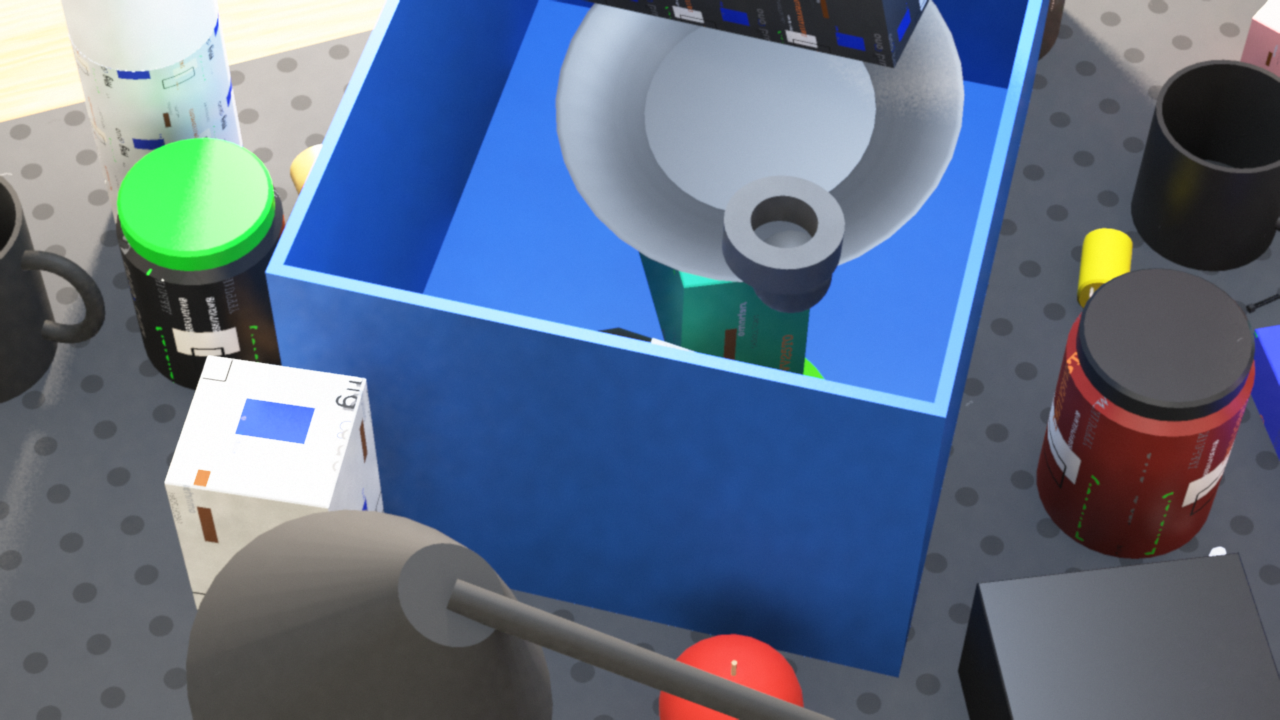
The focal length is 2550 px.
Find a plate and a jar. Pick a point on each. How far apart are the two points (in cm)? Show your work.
Plate: at (745, 120), depth ≈ 129.8 cm
Jar: at (1145, 412), depth ≈ 118.2 cm
Offset in the image plane ≈ 23.3 cm
Depth offset = 129.8 - 118.2 = 11.6 cm
Total distance = √(offset in the image plane² + depth offset²) = √(23.3² + 11.6²) = 26.0 cm
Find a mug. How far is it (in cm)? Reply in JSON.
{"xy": [31, 302], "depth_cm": 130.4}
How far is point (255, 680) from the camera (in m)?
0.93
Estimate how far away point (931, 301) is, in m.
1.37
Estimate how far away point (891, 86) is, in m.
1.29
